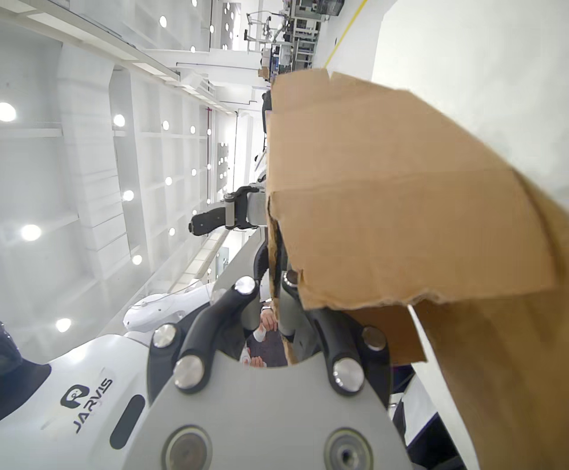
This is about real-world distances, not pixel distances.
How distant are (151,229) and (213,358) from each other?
21.032ft

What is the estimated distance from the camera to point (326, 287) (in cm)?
7.0

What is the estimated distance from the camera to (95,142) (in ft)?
13.134

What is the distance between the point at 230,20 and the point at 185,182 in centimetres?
514.4

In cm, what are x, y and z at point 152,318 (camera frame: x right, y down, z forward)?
(-28.5, 21.1, 47.3)

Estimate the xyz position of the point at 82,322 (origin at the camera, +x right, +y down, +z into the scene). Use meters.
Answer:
(-3.654, 1.799, 3.730)

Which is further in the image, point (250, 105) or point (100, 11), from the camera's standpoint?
point (250, 105)

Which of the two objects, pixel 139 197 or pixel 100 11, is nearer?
pixel 100 11

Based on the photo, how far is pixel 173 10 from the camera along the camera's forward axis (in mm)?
4757

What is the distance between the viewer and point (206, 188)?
7.863m

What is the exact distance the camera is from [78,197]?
386.3cm

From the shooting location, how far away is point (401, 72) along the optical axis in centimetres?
36.6

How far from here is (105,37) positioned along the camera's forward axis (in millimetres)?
3286

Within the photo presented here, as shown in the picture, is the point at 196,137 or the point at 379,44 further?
the point at 196,137

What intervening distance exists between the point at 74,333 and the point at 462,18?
5.626 metres

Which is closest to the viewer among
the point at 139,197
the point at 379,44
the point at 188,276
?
the point at 379,44

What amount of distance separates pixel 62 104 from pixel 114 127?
0.999m

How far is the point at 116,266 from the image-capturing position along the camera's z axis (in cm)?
456.1

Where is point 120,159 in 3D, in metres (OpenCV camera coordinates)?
(-3.561, -1.532, 4.670)

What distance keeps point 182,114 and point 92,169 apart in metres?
3.377

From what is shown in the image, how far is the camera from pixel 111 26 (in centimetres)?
346.6

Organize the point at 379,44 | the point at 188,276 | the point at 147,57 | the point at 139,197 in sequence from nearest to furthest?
the point at 379,44 → the point at 147,57 → the point at 139,197 → the point at 188,276

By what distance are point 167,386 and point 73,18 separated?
5.142 m
